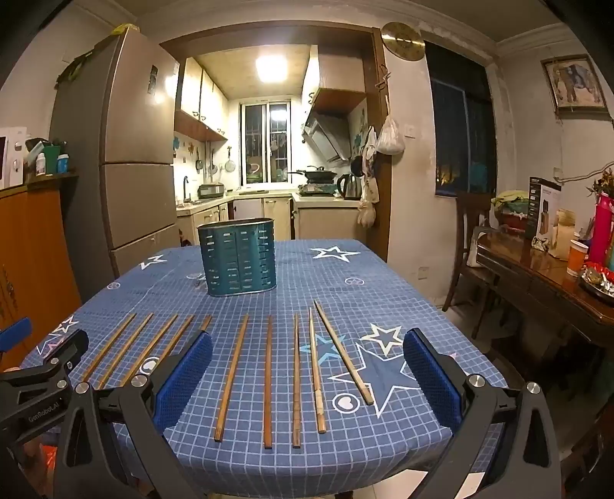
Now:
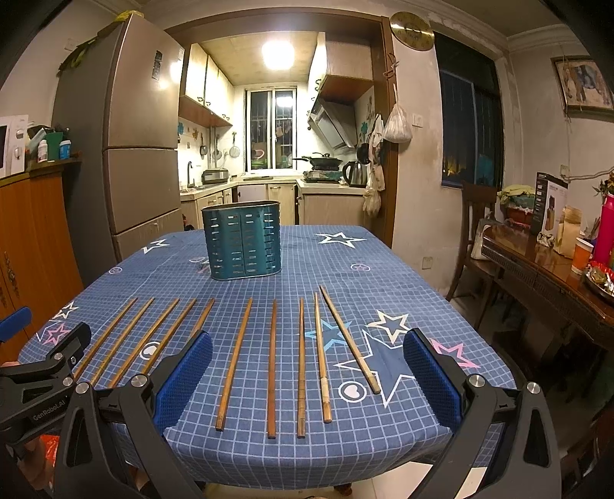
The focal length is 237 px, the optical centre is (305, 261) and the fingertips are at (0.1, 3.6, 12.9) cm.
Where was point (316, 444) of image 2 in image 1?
[311, 453]
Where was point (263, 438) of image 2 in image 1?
[260, 449]
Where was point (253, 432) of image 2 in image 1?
[251, 443]
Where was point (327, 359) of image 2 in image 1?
[321, 373]
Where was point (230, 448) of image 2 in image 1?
[228, 458]
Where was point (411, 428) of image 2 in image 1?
[403, 437]
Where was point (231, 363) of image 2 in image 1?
[228, 378]
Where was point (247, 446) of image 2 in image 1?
[245, 456]
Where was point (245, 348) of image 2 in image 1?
[242, 363]
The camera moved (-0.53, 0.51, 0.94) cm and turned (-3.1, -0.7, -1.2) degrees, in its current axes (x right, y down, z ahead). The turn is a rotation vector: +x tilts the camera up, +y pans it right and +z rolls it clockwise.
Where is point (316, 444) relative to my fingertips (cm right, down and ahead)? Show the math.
Match in image 1: (311, 453)
Lens distortion: too large to triangulate
Depth by eye: about 15.6 cm
Right of the camera: about 0.9 cm
Down from the camera: about 15.4 cm
From the fingertips = (right, down, depth) - fingertips = (0.9, 15.4, 15.6) - (0.1, 3.6, 12.9) = (0.8, 11.8, 2.7) cm
Between the fingers? no
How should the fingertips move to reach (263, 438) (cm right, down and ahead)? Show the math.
Match in image 1: (260, 449)
Lens distortion: too large to triangulate
Depth by eye: about 16.0 cm
Right of the camera: about -3.7 cm
Down from the camera: about 15.3 cm
From the fingertips = (right, down, depth) - fingertips = (-3.7, 15.3, 16.0) - (0.1, 3.6, 12.9) = (-3.8, 11.7, 3.1) cm
Between the fingers? no
